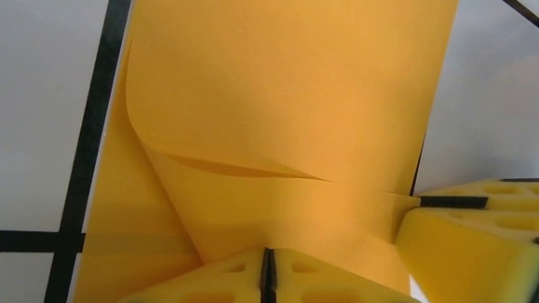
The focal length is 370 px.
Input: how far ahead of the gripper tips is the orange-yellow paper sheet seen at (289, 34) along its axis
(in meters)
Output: 0.023 meters
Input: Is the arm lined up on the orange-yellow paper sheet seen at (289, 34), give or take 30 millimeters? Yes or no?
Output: no
